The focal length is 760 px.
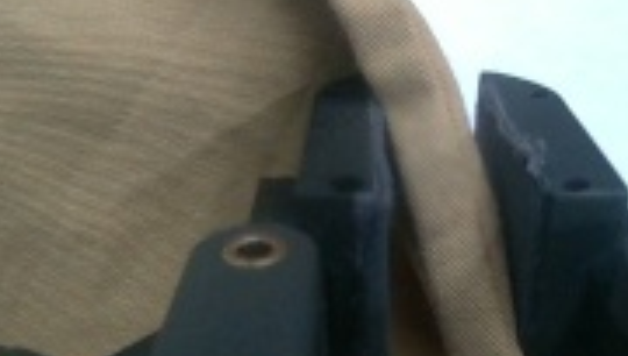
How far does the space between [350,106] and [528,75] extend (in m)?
0.134

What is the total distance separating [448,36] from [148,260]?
123mm

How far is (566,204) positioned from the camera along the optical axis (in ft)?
0.279

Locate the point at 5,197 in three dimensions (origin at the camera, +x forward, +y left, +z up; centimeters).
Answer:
(15.1, 5.9, -0.4)

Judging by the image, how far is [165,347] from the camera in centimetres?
6.7

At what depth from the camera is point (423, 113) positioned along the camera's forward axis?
4.32 inches

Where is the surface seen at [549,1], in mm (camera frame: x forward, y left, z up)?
(255, -81, 60)

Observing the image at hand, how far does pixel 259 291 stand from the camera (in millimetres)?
74

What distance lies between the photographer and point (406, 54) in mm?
114

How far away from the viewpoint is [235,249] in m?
0.083

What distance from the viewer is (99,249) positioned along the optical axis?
15.2 centimetres

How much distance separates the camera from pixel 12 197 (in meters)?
0.152

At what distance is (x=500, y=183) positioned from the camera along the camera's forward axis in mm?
104

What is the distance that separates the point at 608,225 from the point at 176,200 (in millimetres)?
96

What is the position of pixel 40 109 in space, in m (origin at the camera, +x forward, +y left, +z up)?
(0.158, 0.055, 0.014)
